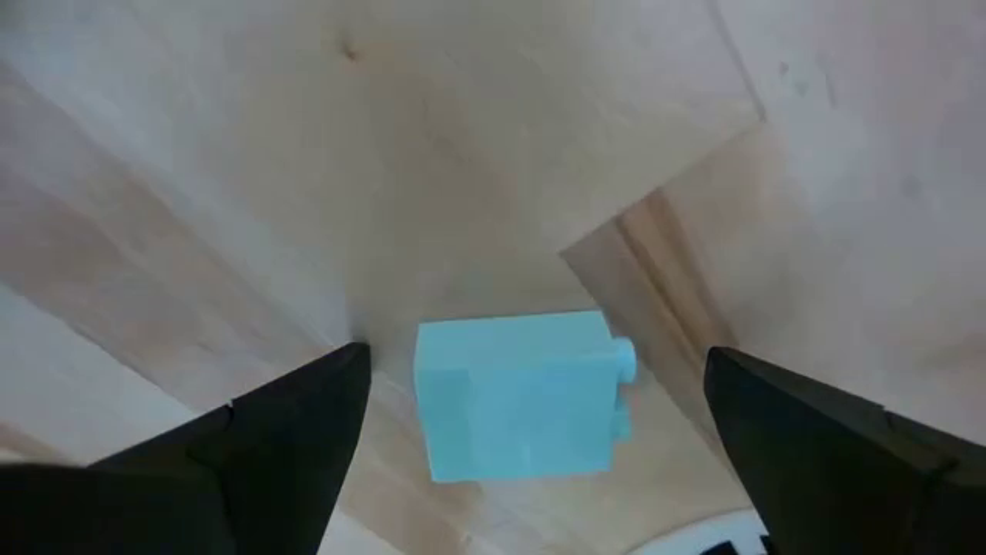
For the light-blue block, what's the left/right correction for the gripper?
0.5 centimeters left
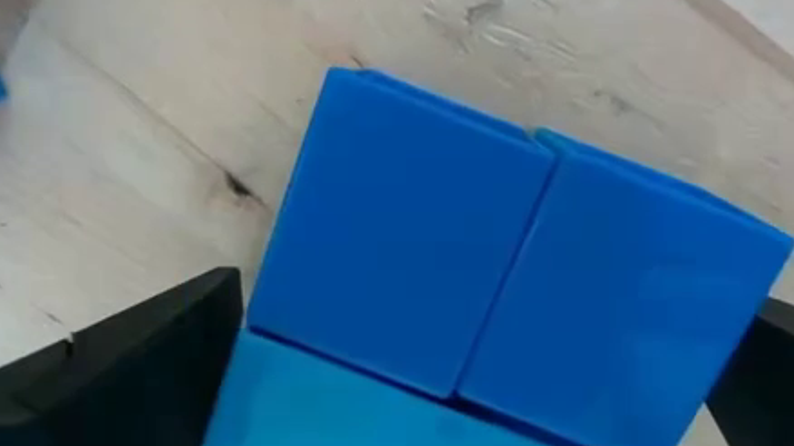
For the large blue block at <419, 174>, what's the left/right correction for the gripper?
0.9 centimeters left
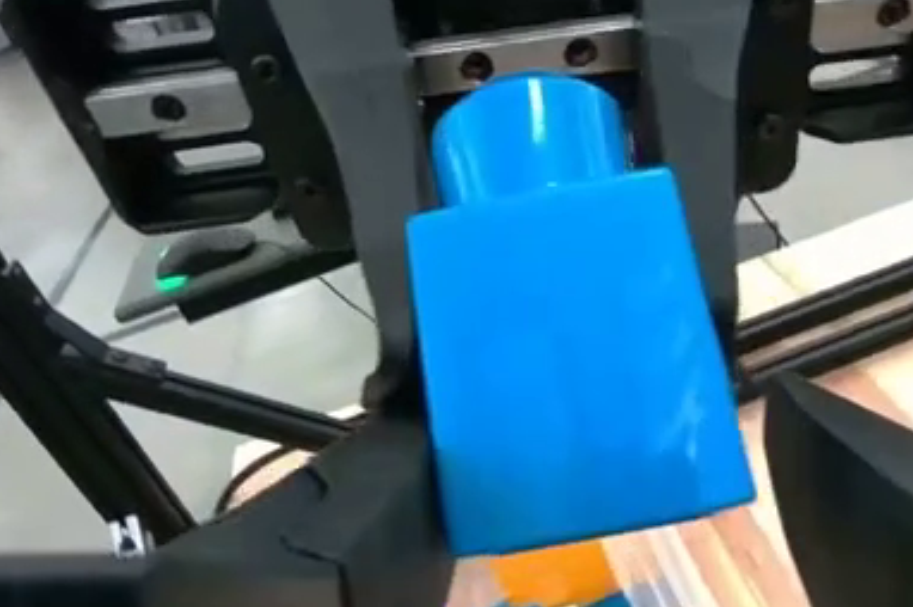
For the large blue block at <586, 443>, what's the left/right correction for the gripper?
0.6 centimeters left
